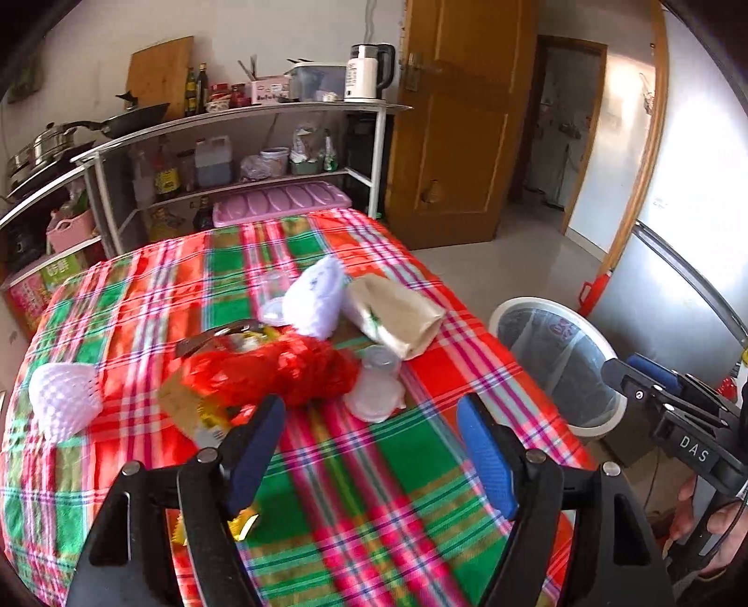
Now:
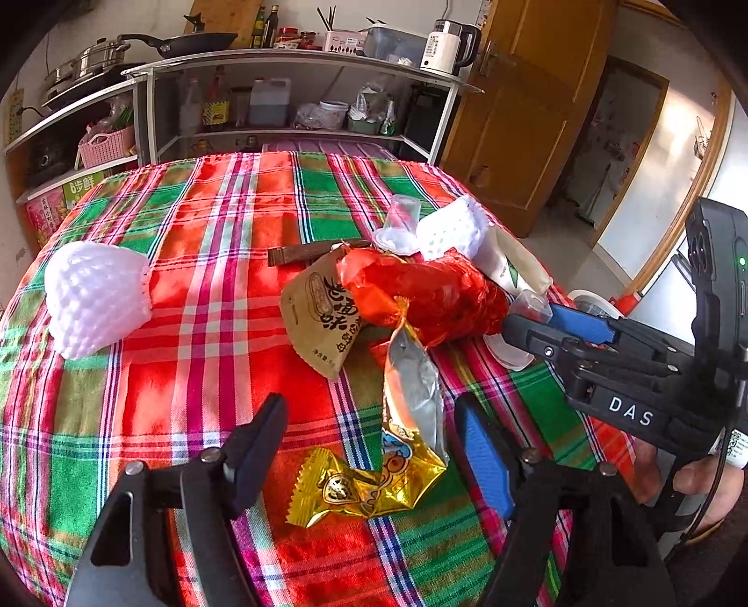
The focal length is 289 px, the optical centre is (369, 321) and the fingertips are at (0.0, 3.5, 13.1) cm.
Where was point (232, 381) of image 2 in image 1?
[151, 450]
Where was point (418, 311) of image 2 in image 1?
[236, 397]
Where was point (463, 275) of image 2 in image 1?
[281, 356]
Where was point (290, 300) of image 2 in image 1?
[168, 394]
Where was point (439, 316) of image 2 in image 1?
[256, 398]
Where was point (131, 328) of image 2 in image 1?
[90, 419]
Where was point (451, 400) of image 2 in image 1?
[302, 457]
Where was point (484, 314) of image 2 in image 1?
[314, 382]
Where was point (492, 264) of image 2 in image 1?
[360, 319]
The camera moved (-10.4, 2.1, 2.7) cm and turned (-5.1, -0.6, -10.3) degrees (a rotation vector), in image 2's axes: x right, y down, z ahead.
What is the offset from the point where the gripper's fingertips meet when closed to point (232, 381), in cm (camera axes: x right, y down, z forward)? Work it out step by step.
Same point in image 1: (151, 450)
Lens distortion: too large to triangulate
Depth ≈ 13.3 cm
Right of the camera ≈ -7.0 cm
Down from the camera ≈ 3.1 cm
From the fingertips = (right, down, depth) - fingertips = (-7.0, 3.1, 13.3) - (0.0, 3.5, 13.1) = (-7.0, -0.4, 0.2) cm
Would closing now pinch that exact spot? no
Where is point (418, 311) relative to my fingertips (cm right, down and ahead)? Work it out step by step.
Same point in image 1: (236, 397)
Lens distortion: too large to triangulate
Depth ≈ 12.9 cm
Right of the camera = (x - centre x) · depth / focal length = (418 - 369) · 12.9 / 289 = 2.2 cm
Down from the camera = (y - centre y) · depth / focal length = (311 - 321) · 12.9 / 289 = -0.4 cm
From the fingertips = (right, down, depth) - fingertips = (2.2, -0.4, 12.9) - (0.0, 3.5, 13.1) = (2.2, -3.9, -0.2) cm
Would closing now pinch that exact spot? no
